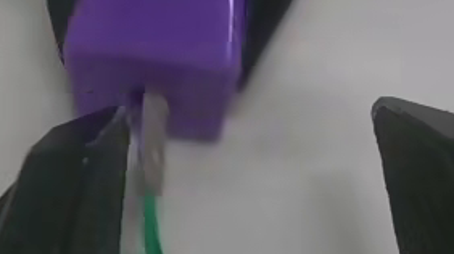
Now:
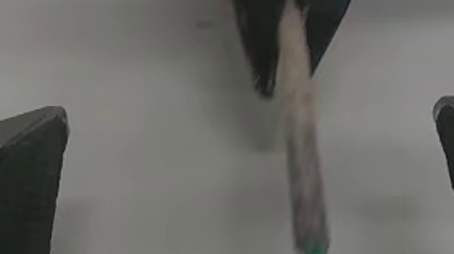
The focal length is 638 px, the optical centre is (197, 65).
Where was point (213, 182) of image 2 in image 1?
hidden
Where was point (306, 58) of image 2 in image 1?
moved
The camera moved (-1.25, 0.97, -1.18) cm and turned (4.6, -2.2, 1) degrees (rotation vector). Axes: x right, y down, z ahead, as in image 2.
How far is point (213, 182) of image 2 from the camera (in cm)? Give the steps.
Same point in image 1: hidden, so can't triangulate
Estimated depth ≈ 12.4 cm
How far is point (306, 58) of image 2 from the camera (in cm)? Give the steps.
Same point in image 1: it moved, so can't triangulate
Estimated depth ≈ 11.2 cm
